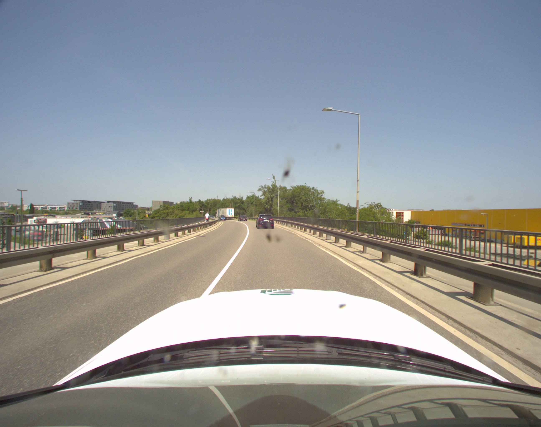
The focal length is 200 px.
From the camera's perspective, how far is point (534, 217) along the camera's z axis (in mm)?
70674

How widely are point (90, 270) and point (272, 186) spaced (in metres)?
44.6

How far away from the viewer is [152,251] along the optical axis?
8.52m

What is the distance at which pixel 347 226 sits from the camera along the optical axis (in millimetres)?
14811

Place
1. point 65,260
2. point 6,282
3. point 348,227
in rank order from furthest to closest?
1. point 348,227
2. point 65,260
3. point 6,282

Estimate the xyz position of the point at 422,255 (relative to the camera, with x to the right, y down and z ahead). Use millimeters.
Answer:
(3030, 868, 4147)

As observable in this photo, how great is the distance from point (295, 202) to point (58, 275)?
38.8m

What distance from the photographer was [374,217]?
45.5 m

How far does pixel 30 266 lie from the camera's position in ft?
18.2

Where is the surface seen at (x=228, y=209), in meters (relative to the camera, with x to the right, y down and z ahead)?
(-15.12, -0.80, 67.05)

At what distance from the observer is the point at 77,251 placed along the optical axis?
19.0 ft

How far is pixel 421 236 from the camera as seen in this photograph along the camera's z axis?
813 cm

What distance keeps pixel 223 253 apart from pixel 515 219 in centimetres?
11584

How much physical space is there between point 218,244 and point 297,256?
4.82 metres

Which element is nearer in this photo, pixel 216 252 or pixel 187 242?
pixel 216 252

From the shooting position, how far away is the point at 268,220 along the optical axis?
20.6 m

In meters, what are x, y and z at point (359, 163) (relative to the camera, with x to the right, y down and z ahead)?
(5.93, -3.37, 14.12)

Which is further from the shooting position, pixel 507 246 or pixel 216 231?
pixel 216 231

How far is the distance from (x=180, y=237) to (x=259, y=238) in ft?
17.4

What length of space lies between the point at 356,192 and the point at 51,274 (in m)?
14.8

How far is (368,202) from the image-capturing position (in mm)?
52122

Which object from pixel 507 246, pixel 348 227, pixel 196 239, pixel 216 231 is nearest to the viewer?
pixel 507 246

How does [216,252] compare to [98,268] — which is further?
[216,252]
